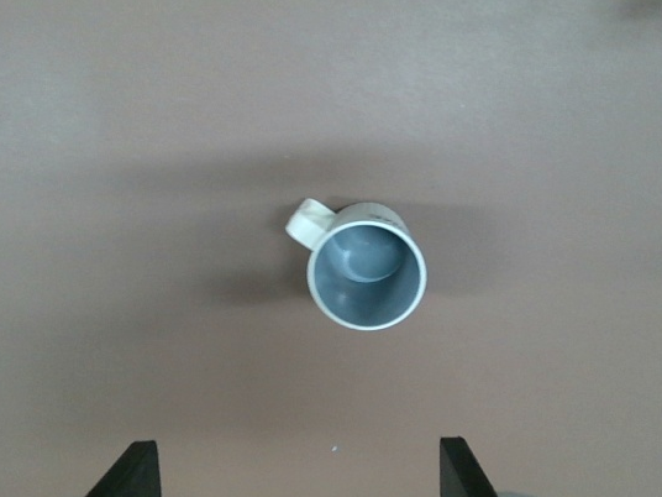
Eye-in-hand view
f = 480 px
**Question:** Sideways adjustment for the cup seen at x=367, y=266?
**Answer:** 4.4 cm right

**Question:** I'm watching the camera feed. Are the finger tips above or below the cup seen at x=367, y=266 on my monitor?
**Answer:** below

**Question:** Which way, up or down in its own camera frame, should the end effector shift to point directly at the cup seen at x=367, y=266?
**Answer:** up

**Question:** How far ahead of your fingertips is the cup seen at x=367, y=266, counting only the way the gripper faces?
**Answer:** about 26.9 cm

